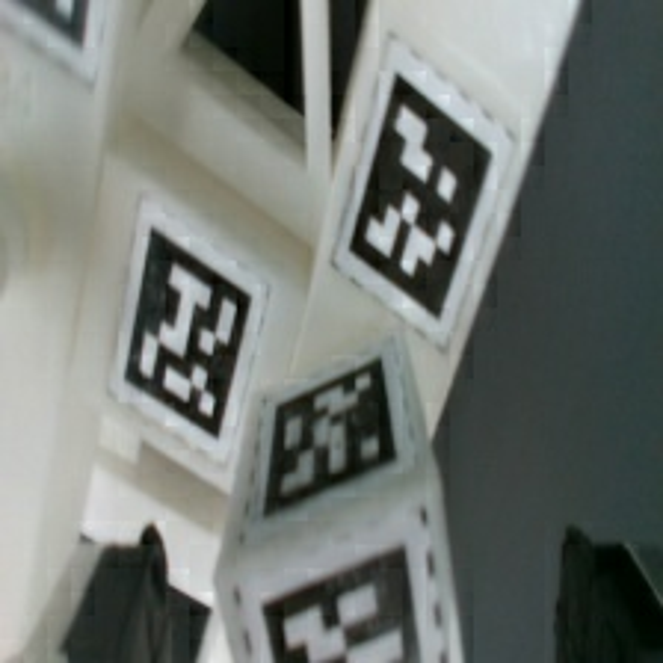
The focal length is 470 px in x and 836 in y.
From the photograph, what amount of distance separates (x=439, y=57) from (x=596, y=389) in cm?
15.2

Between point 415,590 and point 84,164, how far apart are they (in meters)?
0.090

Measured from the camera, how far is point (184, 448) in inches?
4.77

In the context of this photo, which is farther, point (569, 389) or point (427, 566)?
point (569, 389)

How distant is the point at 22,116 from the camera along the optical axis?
10.5cm

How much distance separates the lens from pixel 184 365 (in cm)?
11.6

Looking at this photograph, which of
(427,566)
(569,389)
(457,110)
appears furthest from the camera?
(569,389)

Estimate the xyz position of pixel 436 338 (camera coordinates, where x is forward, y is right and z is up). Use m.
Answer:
(0.109, 0.023, -0.002)

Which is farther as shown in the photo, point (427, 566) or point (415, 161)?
point (415, 161)

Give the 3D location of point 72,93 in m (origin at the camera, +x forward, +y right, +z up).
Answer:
(0.104, -0.058, 0.029)

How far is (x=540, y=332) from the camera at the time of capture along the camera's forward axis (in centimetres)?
20.1

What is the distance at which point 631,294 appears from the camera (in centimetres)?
19.7

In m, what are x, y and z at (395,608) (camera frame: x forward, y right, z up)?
(0.070, 0.009, -0.024)

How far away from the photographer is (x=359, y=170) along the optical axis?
0.102 metres

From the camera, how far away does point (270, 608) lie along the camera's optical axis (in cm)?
7.1

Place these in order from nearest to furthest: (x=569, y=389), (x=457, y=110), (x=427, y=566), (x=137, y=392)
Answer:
(x=427, y=566) → (x=457, y=110) → (x=137, y=392) → (x=569, y=389)

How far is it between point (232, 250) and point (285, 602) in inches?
2.12

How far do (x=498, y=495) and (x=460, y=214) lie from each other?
138 mm

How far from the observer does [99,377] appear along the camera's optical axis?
11.8cm

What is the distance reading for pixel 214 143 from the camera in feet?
0.373

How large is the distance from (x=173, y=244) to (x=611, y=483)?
8.04 inches

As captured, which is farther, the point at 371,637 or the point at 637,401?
the point at 637,401

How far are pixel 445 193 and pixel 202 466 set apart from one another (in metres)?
0.072
